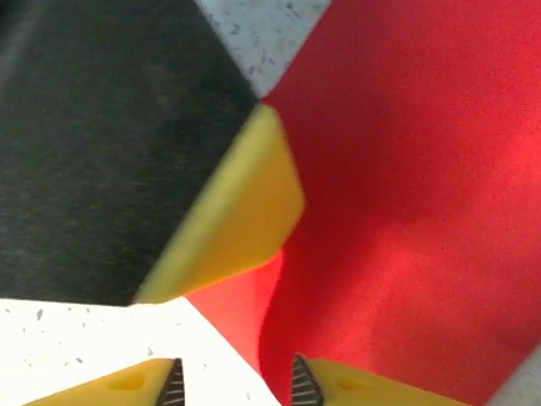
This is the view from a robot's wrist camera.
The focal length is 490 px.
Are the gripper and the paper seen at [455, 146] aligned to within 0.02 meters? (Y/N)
N

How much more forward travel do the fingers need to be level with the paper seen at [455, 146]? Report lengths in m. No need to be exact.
0.05 meters or so.

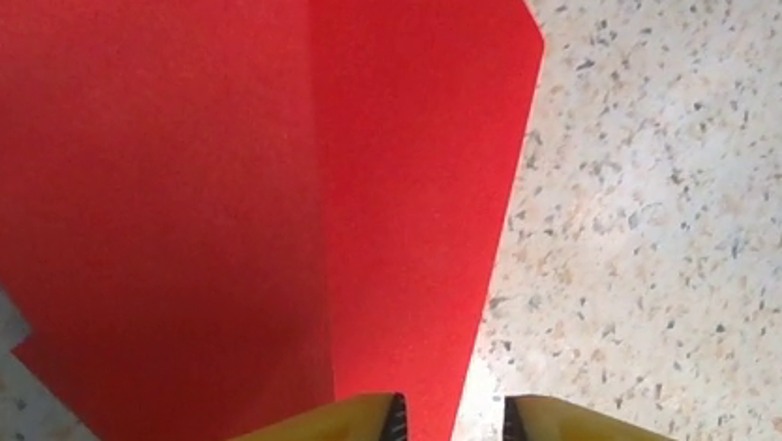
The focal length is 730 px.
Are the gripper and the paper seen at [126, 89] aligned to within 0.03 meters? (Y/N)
N

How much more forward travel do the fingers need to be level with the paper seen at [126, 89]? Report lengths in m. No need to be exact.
0.04 meters or so.

